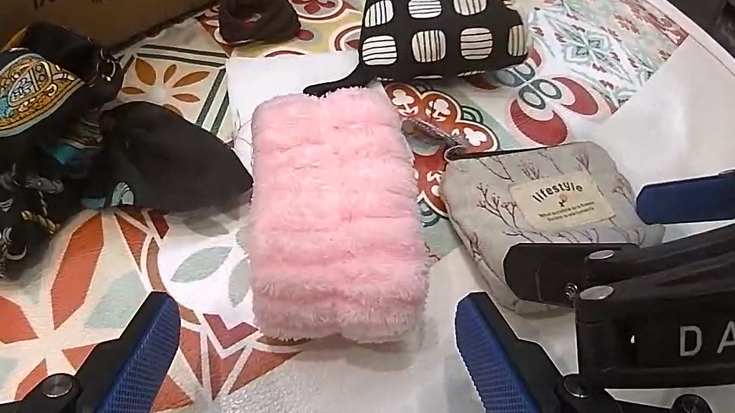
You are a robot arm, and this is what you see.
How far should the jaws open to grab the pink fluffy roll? 5.0 centimetres
